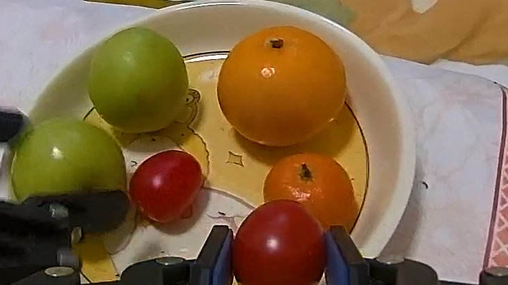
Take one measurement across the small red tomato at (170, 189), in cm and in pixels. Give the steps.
Physical size ≈ 3.3 cm
Edge pixels: (153, 154), (184, 219)
Size in pixels = sqrt((184 - 153)^2 + (219 - 154)^2) = 72 px
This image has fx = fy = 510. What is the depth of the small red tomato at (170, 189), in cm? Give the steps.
Distance = focal length * physical size / size in pixels = 510 * 3.3 / 72 = 23.4 cm
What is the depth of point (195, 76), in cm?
29.4
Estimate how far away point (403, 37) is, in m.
0.570
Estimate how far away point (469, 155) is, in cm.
24.8
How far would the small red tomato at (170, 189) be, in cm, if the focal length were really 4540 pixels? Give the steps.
Distance = focal length * physical size / size in pixels = 4540 * 3.3 / 72 = 208.1 cm
